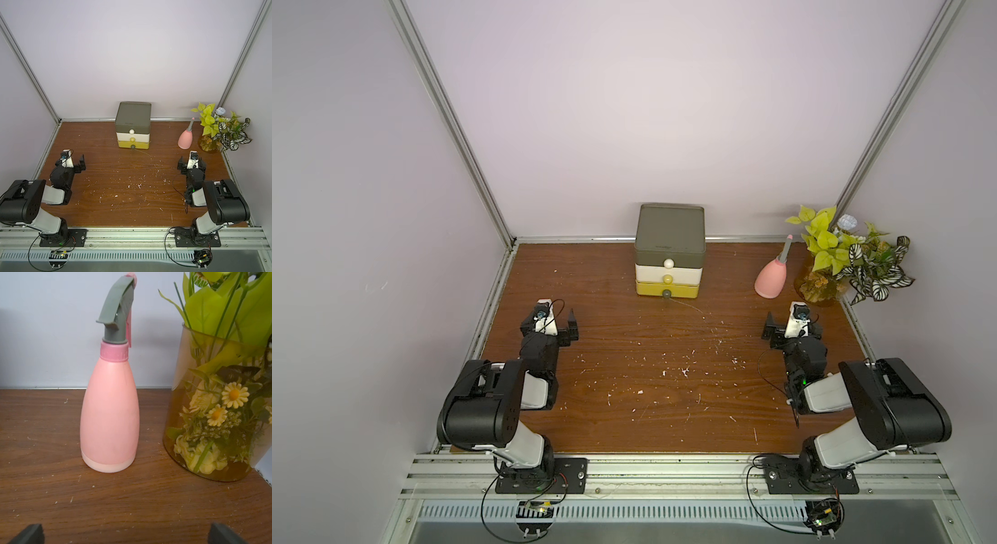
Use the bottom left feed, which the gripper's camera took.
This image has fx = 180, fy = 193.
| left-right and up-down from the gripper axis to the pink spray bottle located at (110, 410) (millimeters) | left: 12, up: 17 |
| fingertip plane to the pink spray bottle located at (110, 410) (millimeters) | 131 |
